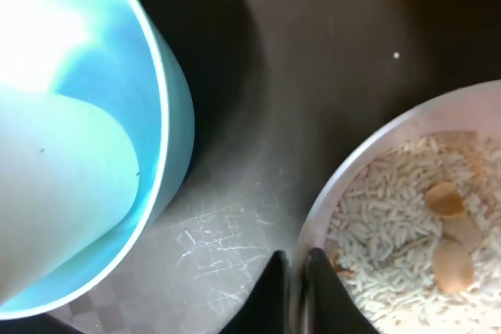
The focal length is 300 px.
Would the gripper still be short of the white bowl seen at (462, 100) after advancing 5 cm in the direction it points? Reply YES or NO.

NO

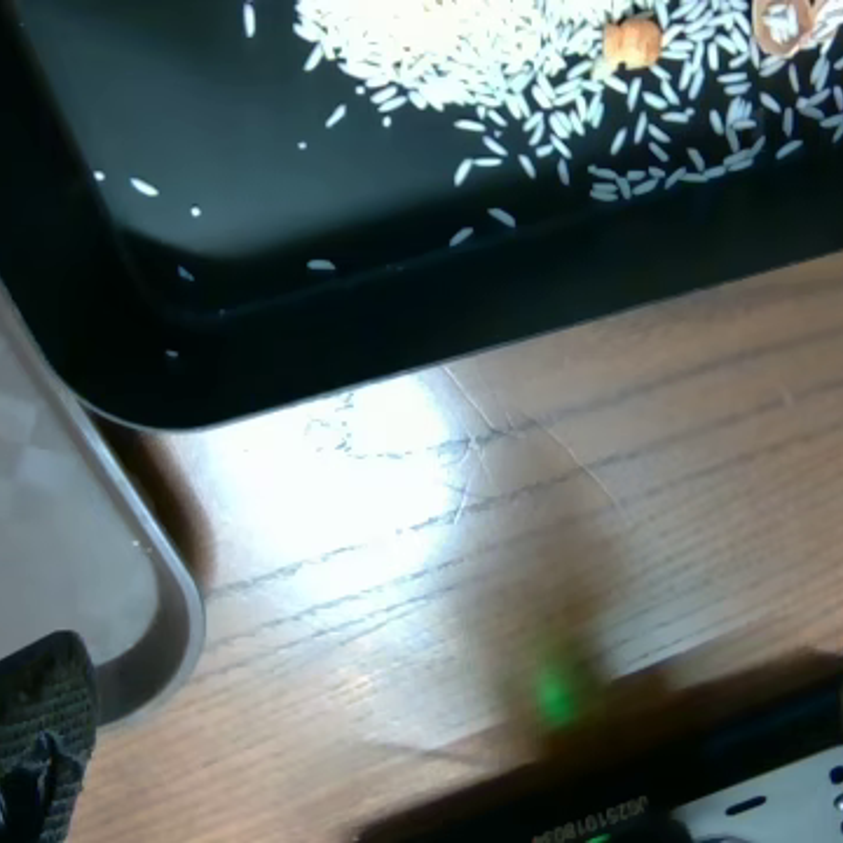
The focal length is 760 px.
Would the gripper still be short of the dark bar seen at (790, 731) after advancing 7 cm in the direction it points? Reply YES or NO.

YES

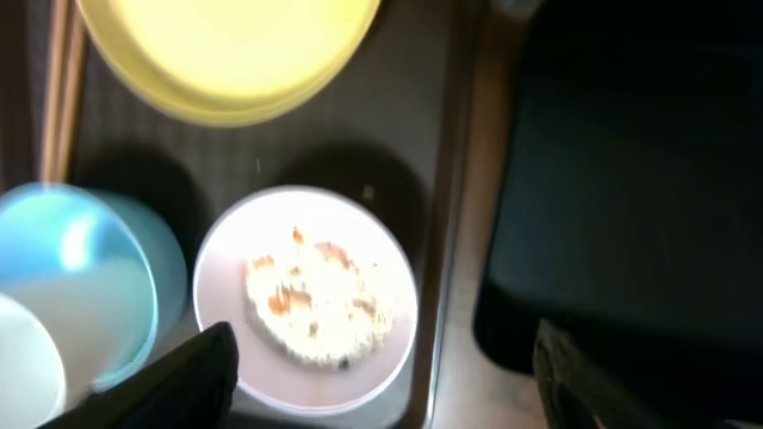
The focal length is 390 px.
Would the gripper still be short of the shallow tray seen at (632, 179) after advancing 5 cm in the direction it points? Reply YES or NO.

YES

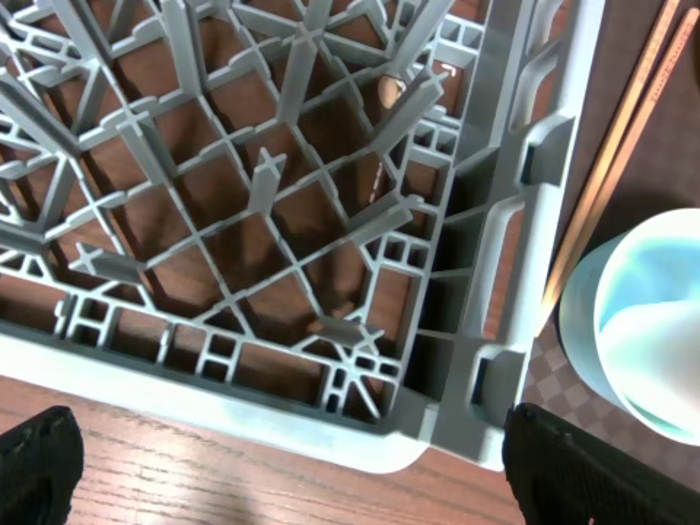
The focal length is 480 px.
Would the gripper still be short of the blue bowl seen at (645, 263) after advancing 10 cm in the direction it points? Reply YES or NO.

YES

